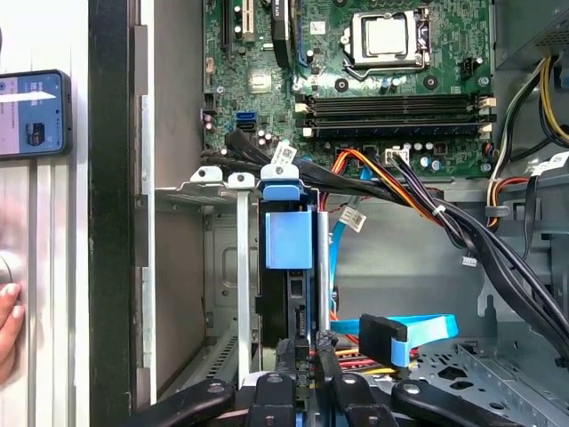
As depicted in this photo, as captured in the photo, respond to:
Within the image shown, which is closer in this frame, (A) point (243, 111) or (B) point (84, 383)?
(A) point (243, 111)

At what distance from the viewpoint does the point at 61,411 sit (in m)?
0.331

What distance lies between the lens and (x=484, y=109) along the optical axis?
28.3cm

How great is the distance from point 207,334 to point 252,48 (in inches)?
10.04

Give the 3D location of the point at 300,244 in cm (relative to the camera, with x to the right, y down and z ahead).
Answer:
(0.7, 1.2, 16.2)

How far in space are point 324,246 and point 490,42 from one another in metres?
0.264

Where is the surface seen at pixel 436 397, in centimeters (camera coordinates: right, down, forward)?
(4.4, 5.2, 10.0)

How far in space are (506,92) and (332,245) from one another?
20.7 centimetres

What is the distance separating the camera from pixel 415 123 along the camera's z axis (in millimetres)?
288

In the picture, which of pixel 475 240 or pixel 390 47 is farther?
pixel 390 47

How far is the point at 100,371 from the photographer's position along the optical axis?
148mm

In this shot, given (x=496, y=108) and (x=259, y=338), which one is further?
(x=496, y=108)

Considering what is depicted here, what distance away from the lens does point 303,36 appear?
305 mm

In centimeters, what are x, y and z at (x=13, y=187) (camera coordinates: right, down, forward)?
(-26.4, -2.9, 33.9)

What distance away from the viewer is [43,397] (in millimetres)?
332

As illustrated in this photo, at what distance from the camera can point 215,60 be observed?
1.011ft

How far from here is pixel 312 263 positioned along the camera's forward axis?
0.171 meters

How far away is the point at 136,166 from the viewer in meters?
0.153

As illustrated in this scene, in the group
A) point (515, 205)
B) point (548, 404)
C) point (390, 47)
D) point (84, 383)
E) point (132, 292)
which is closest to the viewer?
point (132, 292)

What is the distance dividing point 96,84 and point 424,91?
0.253m

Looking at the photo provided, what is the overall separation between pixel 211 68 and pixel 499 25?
25.1 centimetres

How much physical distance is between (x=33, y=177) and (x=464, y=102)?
399mm

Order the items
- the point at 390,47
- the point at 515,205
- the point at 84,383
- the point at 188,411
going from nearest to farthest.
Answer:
1. the point at 188,411
2. the point at 515,205
3. the point at 390,47
4. the point at 84,383
